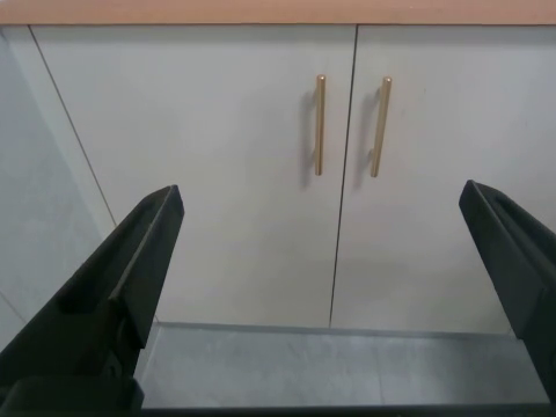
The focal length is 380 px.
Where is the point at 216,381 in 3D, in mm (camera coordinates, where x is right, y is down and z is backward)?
(-149, 417, -895)

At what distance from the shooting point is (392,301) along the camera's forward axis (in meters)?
0.778

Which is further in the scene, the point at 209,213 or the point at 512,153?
the point at 209,213

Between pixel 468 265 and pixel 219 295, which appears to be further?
pixel 219 295

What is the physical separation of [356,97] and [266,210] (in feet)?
0.796

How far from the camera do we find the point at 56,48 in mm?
490

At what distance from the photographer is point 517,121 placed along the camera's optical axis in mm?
487

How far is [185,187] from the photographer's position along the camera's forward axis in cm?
61.8

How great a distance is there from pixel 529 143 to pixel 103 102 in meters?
0.604

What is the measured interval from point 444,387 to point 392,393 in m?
0.127

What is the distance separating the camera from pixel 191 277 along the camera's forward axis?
0.778 meters

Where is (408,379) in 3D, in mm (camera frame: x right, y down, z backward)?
(314, 412, -872)

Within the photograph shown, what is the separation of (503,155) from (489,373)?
618mm

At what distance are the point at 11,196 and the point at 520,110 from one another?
692 millimetres

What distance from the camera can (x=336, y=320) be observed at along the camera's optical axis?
840 mm

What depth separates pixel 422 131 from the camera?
1.683 feet

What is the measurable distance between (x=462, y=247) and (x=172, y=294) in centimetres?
60.1

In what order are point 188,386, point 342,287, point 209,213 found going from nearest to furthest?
point 209,213, point 342,287, point 188,386

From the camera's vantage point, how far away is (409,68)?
1.504 feet

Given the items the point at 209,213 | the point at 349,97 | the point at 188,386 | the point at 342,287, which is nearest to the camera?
the point at 349,97

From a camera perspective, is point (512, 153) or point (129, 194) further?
point (129, 194)

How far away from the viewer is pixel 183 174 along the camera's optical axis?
60.4 centimetres

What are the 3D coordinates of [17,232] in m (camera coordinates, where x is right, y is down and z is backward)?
(-0.360, 0.033, -0.525)
